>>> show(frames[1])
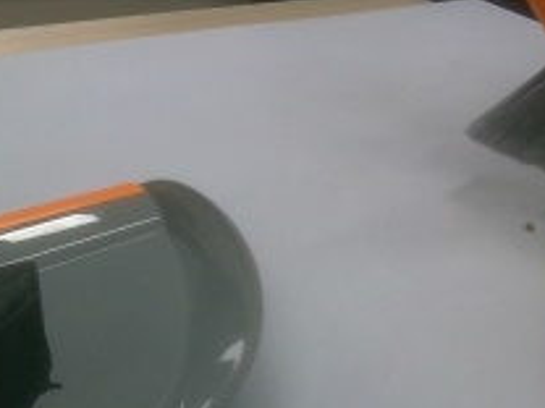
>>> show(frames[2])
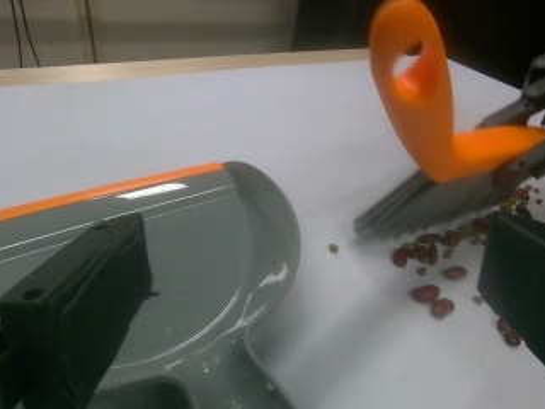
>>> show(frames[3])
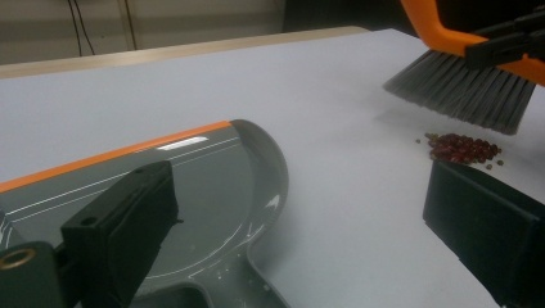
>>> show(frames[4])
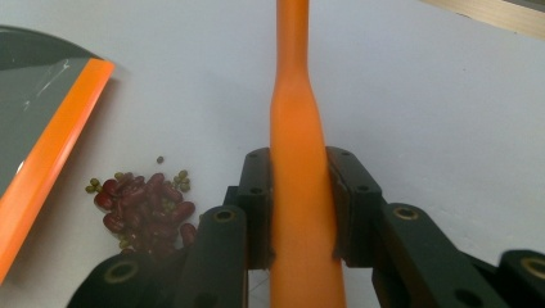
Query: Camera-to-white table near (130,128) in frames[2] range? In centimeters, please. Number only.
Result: 30.3
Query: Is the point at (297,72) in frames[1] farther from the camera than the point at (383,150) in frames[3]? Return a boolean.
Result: True
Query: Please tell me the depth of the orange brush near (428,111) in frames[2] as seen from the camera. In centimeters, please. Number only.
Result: 15.5
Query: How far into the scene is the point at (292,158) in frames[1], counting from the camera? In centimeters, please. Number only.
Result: 32.0
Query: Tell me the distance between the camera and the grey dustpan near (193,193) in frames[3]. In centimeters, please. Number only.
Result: 20.5
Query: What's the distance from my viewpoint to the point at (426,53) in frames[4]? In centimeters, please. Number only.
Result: 24.5
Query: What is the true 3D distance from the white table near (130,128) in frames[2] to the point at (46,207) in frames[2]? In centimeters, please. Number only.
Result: 10.9
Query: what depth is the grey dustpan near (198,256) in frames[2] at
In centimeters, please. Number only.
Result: 20.7
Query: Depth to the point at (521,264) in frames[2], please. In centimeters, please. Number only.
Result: 7.4
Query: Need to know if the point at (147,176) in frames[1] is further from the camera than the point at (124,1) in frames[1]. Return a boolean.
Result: False
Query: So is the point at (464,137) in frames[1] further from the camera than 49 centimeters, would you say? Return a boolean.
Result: False
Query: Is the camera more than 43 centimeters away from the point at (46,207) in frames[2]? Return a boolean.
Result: False
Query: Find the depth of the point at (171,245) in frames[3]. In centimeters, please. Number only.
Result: 17.0
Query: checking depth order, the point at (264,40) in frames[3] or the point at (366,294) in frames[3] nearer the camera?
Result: point at (366,294) in frames[3]
